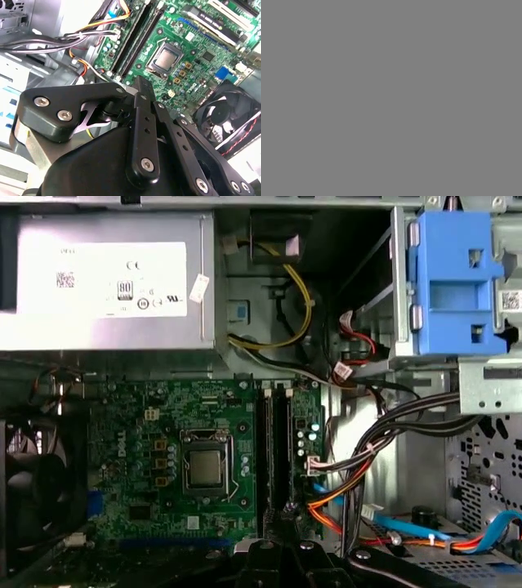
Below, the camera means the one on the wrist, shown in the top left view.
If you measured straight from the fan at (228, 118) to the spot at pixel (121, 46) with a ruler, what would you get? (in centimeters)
21.3 cm
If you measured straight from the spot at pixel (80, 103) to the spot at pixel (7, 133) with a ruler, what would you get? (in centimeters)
20.0 cm
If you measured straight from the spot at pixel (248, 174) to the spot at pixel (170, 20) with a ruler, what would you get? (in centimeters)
52.8 cm
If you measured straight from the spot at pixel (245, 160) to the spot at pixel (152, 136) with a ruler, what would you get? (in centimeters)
21.1 cm
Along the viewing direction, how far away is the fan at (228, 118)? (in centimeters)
23.9 cm
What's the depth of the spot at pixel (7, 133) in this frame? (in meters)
0.220 m
